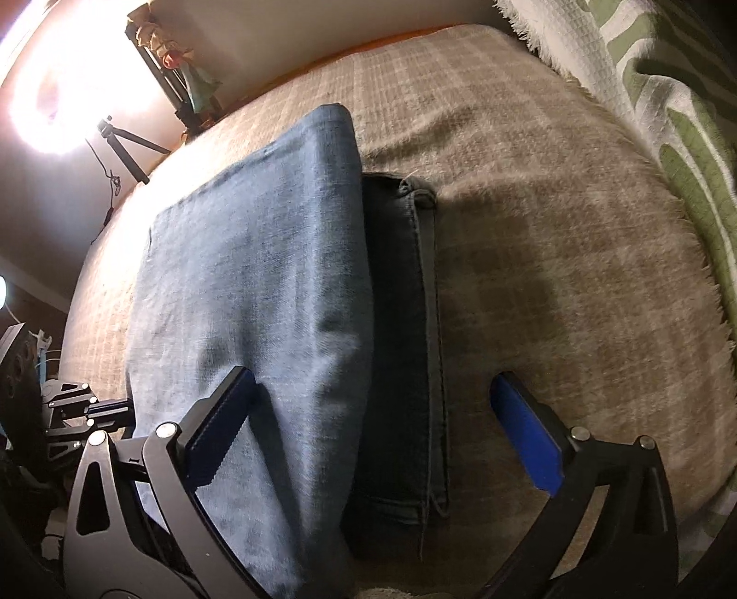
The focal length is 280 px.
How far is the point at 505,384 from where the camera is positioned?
0.289 ft

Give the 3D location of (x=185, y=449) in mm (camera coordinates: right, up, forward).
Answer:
(-52, -44, 60)

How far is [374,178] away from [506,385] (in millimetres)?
110

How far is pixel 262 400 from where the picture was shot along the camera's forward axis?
0.339 feet

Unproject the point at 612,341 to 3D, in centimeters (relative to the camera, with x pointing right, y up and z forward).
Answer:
(9.7, -1.9, 8.2)

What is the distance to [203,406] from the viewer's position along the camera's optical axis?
80mm

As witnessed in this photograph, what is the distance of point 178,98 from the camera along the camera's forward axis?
311 mm

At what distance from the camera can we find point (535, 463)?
0.065m

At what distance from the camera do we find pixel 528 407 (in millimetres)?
75

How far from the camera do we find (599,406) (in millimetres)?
75

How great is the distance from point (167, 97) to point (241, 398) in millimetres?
520

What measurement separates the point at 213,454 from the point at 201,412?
15 mm

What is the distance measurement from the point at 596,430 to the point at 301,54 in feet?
1.786

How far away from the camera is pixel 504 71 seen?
17.3cm

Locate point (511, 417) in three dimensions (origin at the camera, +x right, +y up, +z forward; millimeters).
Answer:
(49, -42, 83)

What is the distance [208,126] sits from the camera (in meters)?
0.370
